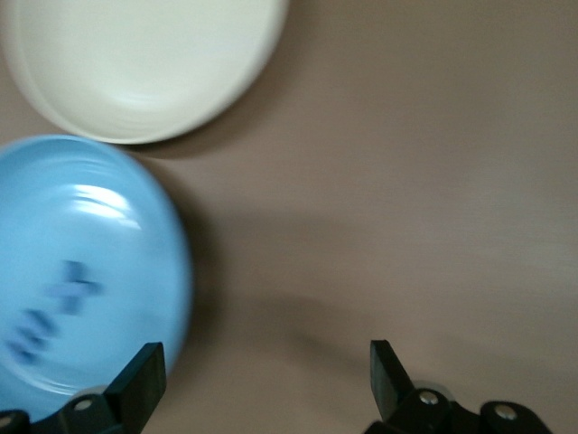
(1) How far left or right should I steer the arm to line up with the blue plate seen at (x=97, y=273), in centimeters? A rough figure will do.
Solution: Left by 13 centimeters.
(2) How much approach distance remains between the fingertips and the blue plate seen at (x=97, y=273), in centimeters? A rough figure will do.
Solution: Approximately 9 centimeters.
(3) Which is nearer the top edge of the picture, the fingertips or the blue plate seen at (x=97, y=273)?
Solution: The blue plate seen at (x=97, y=273).
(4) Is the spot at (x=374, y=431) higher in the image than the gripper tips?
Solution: No.
